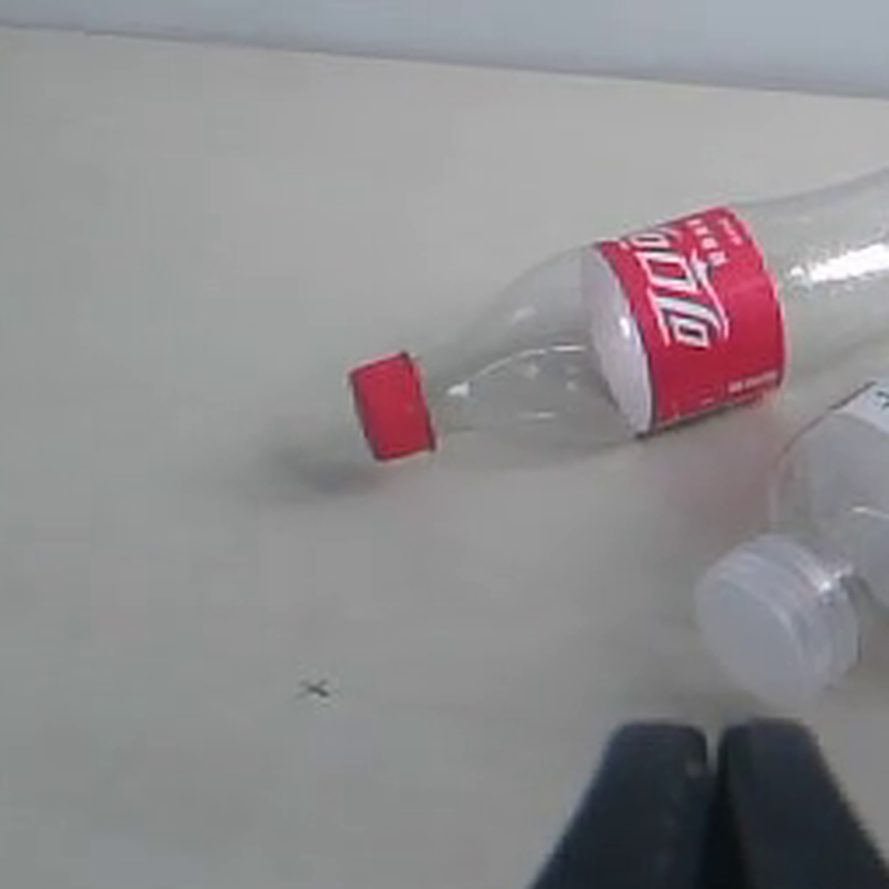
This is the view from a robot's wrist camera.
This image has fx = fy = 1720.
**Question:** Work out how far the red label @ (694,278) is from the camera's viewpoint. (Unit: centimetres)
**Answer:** 54.3 centimetres.

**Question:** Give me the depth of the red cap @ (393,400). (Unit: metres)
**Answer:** It's about 0.529 metres away.

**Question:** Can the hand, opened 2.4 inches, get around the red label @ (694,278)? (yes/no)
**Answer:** yes

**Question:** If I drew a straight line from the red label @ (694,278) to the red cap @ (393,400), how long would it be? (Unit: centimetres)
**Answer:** 10.1 centimetres or so.

